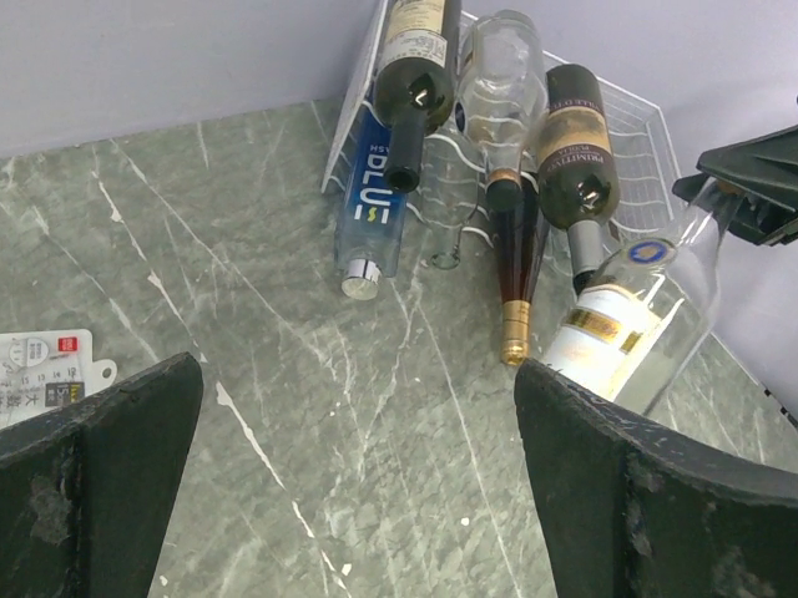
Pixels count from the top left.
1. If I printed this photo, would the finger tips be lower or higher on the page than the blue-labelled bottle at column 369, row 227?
In the photo, the finger tips appear lower than the blue-labelled bottle at column 369, row 227.
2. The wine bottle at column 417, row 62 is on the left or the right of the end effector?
Right, no doubt.
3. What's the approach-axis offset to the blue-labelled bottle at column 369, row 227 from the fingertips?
The blue-labelled bottle at column 369, row 227: 27.7 cm.
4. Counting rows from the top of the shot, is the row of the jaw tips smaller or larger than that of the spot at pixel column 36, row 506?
The row number is smaller for the jaw tips.
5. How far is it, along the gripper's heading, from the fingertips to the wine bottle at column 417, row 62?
The wine bottle at column 417, row 62: 37.1 cm.
